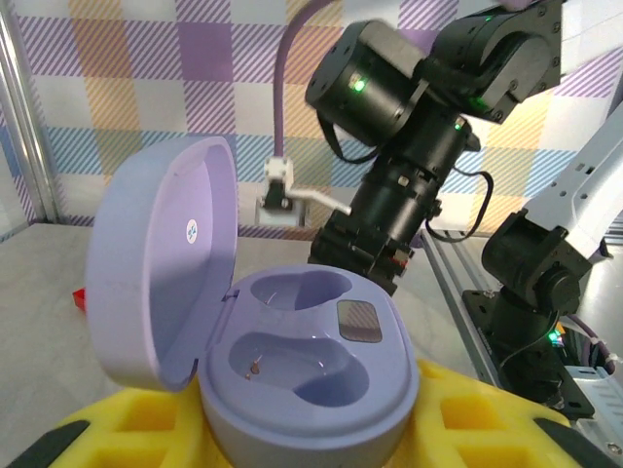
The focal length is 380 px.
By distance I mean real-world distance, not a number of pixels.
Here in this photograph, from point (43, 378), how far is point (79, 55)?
53.4 cm

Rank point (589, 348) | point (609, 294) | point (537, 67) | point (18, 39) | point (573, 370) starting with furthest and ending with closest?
point (18, 39)
point (609, 294)
point (589, 348)
point (573, 370)
point (537, 67)

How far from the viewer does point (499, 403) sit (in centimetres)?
7.2

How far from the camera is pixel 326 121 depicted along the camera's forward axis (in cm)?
29.4

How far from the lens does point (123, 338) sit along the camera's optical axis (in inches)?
2.40

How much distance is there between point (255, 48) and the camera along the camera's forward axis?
62.1cm

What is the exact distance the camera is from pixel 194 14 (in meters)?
0.605

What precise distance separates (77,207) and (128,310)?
83.2 centimetres

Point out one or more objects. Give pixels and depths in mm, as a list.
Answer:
- open lavender case (311, 381): 79 mm

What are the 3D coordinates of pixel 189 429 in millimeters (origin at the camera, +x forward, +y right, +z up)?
(68, -21, -35)

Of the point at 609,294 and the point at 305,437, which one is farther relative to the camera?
the point at 609,294

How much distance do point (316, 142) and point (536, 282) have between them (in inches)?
16.97

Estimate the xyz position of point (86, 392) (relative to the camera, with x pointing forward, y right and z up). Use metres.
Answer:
(0.367, -0.213, -0.152)

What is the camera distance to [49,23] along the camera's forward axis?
2.045 ft

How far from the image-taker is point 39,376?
1.250 feet

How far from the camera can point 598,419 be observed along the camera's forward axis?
35.9 centimetres

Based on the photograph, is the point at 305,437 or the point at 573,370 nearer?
the point at 305,437

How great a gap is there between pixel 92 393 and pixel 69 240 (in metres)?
0.371
